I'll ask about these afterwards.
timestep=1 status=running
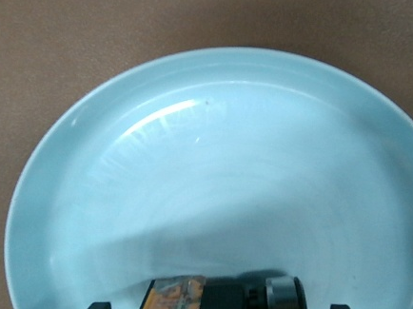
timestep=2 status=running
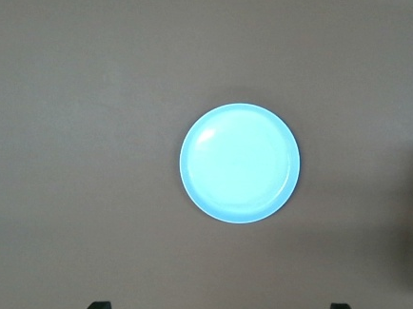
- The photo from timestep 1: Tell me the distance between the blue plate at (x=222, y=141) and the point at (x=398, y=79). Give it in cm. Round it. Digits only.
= 7
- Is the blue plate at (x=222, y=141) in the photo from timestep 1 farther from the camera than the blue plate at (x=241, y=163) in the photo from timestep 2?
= No
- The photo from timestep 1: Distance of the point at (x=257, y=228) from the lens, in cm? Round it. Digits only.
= 15
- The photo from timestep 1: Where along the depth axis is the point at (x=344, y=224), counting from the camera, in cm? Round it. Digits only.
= 15
